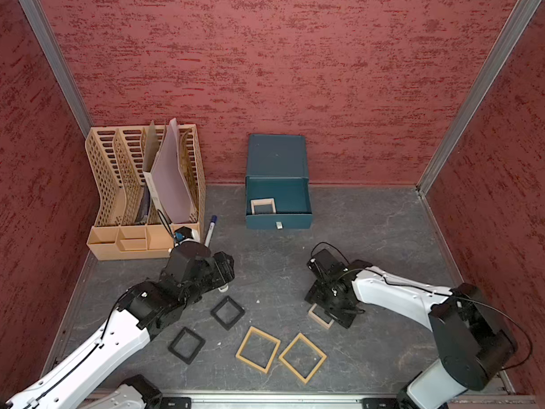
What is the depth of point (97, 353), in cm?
45.9
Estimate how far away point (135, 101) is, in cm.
100.2
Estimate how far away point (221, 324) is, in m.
0.90
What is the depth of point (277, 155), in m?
1.02
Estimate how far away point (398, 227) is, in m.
1.12
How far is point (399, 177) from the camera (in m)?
1.25
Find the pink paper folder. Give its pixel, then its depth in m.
(170, 173), 0.854 m
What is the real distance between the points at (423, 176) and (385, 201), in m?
0.18
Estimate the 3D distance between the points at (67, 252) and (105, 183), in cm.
25.7
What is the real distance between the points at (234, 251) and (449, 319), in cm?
70.3
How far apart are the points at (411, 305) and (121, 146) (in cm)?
92.8
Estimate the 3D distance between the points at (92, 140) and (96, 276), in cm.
42.1
